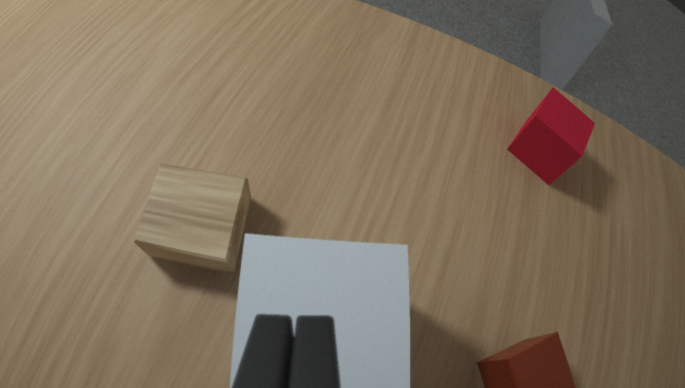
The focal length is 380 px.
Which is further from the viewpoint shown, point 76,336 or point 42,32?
point 42,32

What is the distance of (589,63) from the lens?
1.765 metres

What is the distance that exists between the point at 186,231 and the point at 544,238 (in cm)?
19.8

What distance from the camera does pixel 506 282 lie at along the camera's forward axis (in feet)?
0.628

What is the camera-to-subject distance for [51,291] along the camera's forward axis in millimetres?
153

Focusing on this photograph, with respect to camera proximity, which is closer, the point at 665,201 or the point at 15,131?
the point at 15,131

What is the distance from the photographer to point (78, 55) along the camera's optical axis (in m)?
0.222

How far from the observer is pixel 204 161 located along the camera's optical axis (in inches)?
7.83

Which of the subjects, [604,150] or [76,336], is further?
[604,150]

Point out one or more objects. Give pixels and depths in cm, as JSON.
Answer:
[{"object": "cube", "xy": [342, 293], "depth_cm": 12.2}, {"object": "block", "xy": [195, 218], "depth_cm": 16.0}]

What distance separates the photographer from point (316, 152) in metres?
0.211

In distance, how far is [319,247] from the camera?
0.127m

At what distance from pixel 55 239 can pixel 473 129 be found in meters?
0.261

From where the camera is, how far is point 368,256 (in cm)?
12.9

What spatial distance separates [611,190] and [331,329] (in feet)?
0.842

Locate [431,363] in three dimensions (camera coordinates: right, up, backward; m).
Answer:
(0.043, -0.082, -0.168)

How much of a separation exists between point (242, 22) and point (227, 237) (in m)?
0.175

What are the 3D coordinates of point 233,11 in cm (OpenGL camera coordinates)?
(-8.3, 13.9, -25.8)
